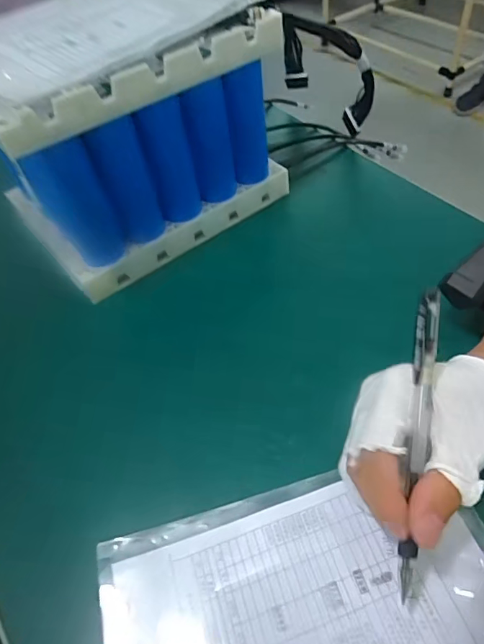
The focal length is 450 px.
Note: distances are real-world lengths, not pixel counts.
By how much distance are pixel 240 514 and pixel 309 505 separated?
0.04 metres

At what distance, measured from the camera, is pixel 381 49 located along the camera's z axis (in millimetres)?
1943

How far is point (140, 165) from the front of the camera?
0.39 m

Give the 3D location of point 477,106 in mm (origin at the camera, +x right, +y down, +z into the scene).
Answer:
(934, -845, 1752)

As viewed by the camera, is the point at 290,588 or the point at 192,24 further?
the point at 192,24

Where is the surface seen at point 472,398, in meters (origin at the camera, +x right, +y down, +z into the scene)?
(0.128, 0.043, 0.236)

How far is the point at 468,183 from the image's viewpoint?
1.64 m

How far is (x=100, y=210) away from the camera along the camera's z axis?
389 mm

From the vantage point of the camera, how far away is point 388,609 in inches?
9.48

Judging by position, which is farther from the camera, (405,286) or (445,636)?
(405,286)

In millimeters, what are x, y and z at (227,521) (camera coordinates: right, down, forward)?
(-8, 128, 284)

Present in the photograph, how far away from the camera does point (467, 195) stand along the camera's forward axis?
163.1cm

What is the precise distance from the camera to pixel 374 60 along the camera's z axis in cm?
192.8

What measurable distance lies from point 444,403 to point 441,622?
0.12 meters

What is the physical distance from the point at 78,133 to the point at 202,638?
1.089 ft

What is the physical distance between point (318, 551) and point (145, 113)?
333 millimetres

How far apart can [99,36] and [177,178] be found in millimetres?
115

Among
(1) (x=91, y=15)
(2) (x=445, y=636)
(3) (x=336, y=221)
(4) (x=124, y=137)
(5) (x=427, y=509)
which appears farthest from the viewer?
(3) (x=336, y=221)

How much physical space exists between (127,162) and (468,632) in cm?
39.5

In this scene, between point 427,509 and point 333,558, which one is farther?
point 333,558

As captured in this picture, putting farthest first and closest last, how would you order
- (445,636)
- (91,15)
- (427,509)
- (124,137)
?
(91,15) → (124,137) → (445,636) → (427,509)

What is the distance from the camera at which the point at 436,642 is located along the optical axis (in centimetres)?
22.6

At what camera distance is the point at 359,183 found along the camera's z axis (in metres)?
0.50
